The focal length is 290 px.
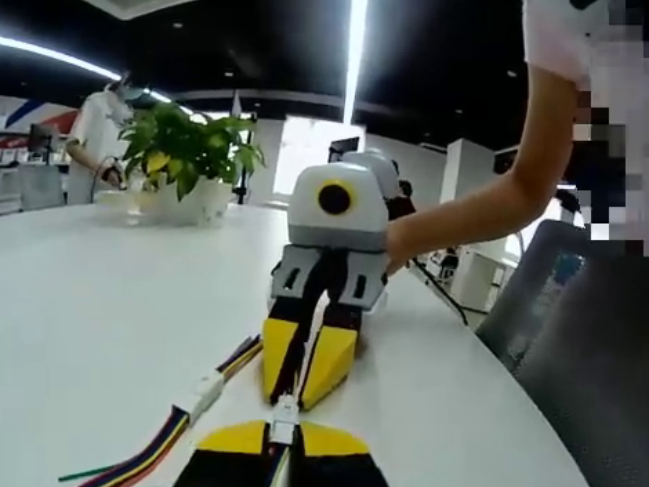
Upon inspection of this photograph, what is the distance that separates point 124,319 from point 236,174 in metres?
0.600

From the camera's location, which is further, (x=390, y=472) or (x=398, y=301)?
(x=398, y=301)

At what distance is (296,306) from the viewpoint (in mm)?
175

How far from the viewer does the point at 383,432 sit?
124mm

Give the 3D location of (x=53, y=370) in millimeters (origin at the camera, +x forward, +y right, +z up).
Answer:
(95, -147, -63)

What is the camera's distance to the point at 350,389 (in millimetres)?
158

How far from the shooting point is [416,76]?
3441 millimetres

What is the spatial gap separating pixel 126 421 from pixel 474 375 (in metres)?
0.243

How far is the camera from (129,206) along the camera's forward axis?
1.889ft

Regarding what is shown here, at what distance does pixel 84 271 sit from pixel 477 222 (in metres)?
0.459

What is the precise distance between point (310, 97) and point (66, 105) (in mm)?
4962

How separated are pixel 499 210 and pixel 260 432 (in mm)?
354

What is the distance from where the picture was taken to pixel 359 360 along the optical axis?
7.73 inches

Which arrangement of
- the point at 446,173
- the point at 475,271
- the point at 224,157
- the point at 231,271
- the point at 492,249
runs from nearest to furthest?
the point at 231,271 < the point at 224,157 < the point at 475,271 < the point at 492,249 < the point at 446,173

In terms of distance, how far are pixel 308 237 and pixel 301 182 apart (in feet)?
0.143

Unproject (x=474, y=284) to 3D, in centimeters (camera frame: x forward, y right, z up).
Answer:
(355.6, 204.7, -48.0)

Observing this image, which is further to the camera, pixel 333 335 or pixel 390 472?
pixel 333 335

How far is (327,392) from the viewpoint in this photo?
152 mm

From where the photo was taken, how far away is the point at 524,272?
0.289m

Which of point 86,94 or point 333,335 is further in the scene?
point 86,94

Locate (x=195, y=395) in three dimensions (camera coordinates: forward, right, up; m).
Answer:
(0.113, -0.060, -0.070)

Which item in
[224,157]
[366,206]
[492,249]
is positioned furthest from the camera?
[492,249]

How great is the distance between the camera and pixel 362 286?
0.646ft
